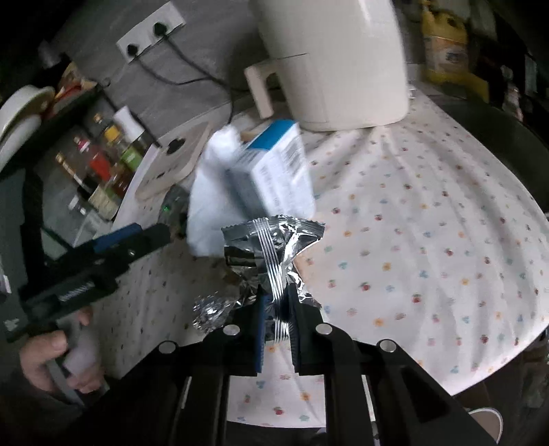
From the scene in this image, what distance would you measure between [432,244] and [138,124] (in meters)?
0.648

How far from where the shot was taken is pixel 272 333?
4.35 inches

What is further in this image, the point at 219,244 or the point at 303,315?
the point at 219,244

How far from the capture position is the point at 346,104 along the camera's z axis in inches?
9.32

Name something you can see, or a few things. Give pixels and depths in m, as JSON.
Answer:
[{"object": "silver foil wrapper", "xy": [274, 247], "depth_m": 0.118}, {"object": "blue-and-white box", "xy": [274, 172], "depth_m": 0.135}, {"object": "white tissue", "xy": [212, 206], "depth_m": 0.162}]

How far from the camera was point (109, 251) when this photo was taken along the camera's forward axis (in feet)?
0.334

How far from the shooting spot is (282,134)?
0.439 ft

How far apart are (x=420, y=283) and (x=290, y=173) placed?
13.8 centimetres

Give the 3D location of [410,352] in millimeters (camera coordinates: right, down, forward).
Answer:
(101, 87, 115)

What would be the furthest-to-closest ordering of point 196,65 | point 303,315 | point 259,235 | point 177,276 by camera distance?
point 196,65 → point 177,276 → point 259,235 → point 303,315

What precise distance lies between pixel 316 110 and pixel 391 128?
11.7cm

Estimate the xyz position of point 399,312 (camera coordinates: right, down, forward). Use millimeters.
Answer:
(97, 60, 135)

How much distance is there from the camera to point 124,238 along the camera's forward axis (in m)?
0.118

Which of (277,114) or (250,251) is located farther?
(277,114)

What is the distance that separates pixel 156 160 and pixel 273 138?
1.497 feet

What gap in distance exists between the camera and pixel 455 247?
13.9cm

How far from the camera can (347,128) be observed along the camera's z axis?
0.269 metres

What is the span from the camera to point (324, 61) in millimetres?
191
